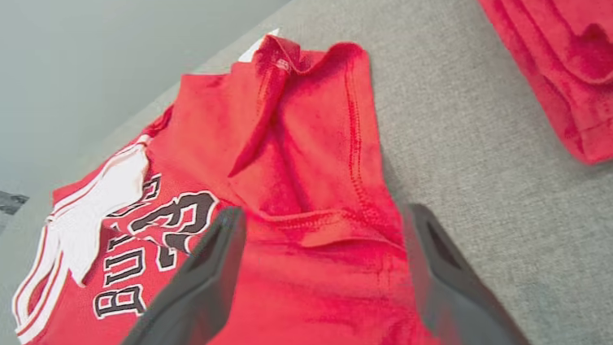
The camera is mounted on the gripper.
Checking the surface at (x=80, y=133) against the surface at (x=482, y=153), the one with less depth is the surface at (x=482, y=153).
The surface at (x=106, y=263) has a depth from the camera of 14 inches.
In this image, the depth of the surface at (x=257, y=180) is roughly 10 inches.
